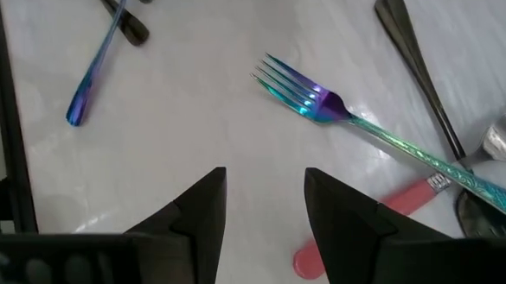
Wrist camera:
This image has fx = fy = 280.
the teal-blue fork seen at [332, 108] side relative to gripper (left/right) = right
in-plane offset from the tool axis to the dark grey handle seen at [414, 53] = 108 millimetres right, 40 millimetres up
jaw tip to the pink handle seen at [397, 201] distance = 108 millimetres
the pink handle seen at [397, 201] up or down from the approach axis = down
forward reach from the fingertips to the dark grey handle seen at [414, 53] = 100 millimetres
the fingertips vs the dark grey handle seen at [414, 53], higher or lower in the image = lower
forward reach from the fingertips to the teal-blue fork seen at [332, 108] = 86 millimetres
